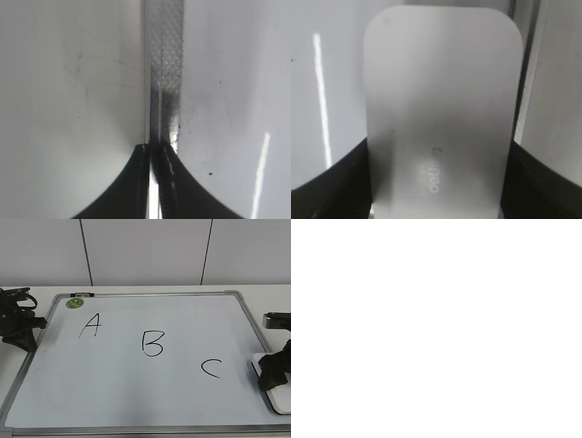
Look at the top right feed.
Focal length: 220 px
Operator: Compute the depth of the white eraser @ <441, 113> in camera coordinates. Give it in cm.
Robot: 8.9
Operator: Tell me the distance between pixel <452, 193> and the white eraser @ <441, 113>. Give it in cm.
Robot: 3.6
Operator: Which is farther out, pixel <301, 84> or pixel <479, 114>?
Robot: pixel <301, 84>
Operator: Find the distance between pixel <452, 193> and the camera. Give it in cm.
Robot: 9.7
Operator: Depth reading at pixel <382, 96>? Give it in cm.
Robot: 8.9
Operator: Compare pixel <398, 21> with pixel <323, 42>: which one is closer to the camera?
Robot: pixel <398, 21>
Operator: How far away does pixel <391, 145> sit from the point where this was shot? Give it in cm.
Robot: 9.3
